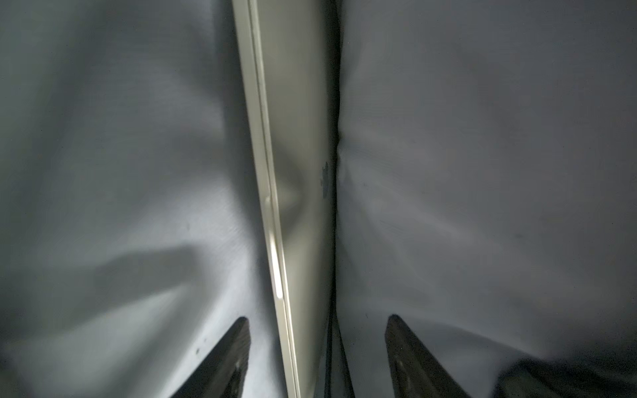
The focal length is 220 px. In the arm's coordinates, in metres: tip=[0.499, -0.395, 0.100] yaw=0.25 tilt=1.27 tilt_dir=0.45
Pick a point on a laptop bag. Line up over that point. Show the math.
Laptop bag: pixel (121, 172)
Where the gripper would land: (317, 324)
Error right in the image ≈ -0.027 m
Error up in the image ≈ 0.063 m
Image right, in the arm's axes = (cos(yaw), sin(yaw)) = (cos(0.25), sin(0.25)) = (0.969, 0.247)
Image up, in the arm's axes = (-sin(yaw), cos(yaw)) = (-0.247, 0.969)
Move = error right × image right + error up × image up = -0.027 × (0.969, 0.247) + 0.063 × (-0.247, 0.969) = (-0.042, 0.054) m
Goal = tip + move = (0.499, -0.395) + (-0.042, 0.054) = (0.457, -0.341) m
Distance to move = √((-0.042)² + 0.054²) = 0.068 m
Lined up to begin with (within 0.02 m)? 0.068 ≥ 0.02, so no
